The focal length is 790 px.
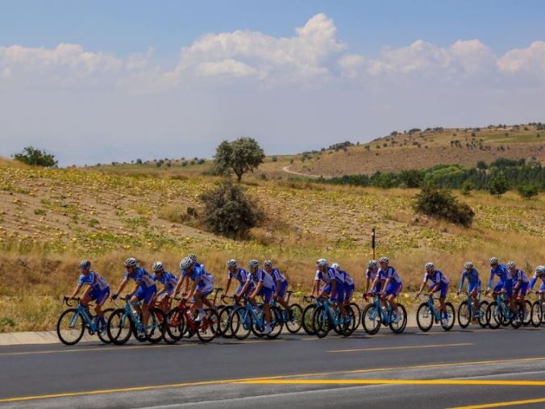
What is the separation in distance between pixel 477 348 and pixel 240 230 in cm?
2414

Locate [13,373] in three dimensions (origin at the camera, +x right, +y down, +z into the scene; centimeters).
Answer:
(-444, 289, 1363)

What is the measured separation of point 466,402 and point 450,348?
6.11 meters

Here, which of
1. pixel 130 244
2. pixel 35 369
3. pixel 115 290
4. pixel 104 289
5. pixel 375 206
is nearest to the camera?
pixel 35 369

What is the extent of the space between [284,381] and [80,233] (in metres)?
22.6

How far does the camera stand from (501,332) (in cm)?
2208

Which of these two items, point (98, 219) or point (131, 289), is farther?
point (98, 219)

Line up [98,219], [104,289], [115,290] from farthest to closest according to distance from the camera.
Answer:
[98,219] > [115,290] > [104,289]

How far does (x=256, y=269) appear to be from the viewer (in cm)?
1916

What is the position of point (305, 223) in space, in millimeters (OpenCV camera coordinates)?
(2015, 1117, 47600)

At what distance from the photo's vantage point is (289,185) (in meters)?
68.8

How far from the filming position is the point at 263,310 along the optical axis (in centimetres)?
1954

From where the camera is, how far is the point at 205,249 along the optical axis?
3298 cm

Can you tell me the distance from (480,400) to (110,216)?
30793 millimetres

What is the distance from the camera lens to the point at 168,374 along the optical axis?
13.8 m

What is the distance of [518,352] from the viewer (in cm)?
1765

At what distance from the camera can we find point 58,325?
17.1 metres

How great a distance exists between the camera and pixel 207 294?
18431 mm

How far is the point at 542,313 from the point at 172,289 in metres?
12.3

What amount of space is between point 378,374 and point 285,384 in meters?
2.03

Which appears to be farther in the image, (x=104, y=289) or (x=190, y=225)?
(x=190, y=225)

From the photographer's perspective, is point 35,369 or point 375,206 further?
point 375,206

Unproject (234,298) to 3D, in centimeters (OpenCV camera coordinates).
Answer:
(-91, 223, 1891)
